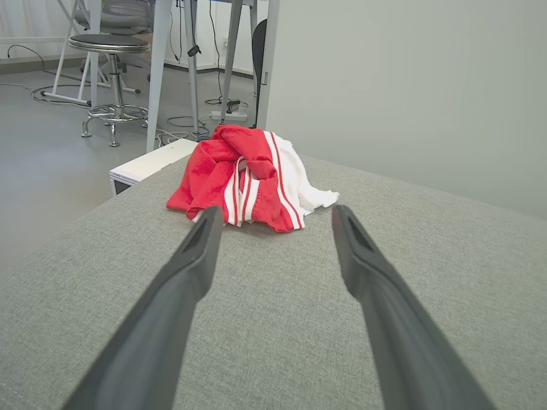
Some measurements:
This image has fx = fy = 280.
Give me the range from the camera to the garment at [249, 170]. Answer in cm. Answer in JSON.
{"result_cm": 35.3}
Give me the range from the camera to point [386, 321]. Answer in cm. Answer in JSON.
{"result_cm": 6.6}
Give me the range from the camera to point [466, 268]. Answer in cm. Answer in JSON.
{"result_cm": 30.7}
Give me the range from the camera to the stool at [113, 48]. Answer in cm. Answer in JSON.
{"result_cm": 107.1}
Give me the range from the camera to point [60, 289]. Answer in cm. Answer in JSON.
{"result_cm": 24.4}
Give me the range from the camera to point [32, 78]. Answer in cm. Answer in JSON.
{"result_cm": 211.1}
